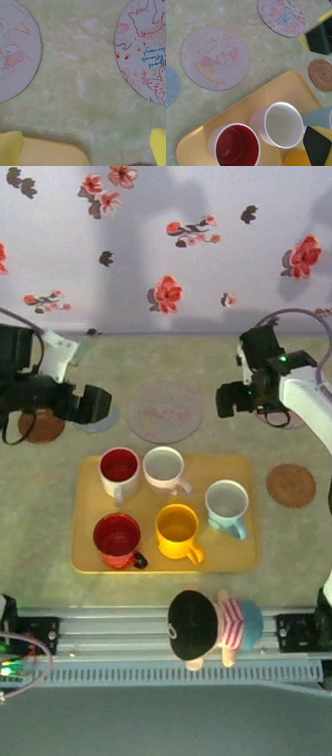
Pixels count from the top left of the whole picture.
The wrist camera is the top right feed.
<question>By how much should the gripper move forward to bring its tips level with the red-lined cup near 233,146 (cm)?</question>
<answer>Approximately 14 cm</answer>
